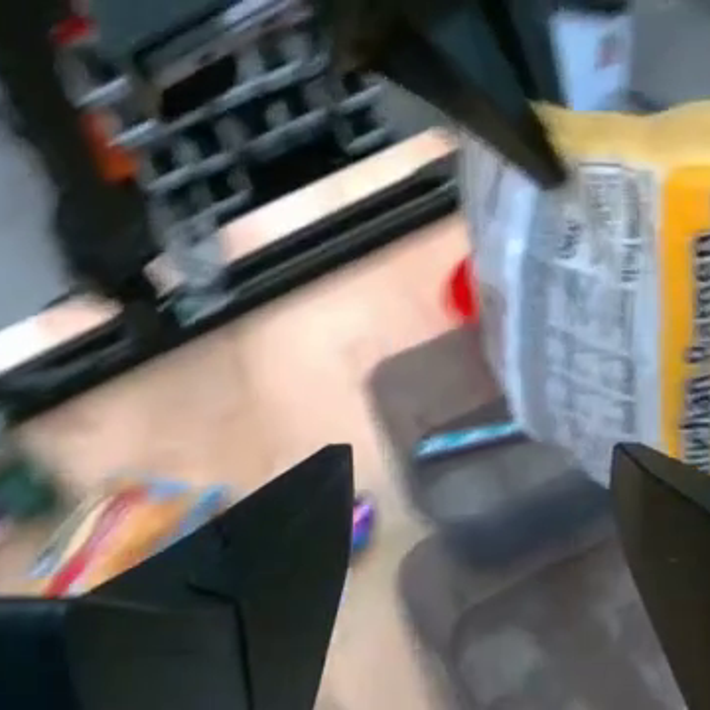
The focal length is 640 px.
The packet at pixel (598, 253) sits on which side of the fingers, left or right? right
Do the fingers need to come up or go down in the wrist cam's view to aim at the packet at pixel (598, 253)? up
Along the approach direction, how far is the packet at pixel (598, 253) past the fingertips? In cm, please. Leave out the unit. 8.9
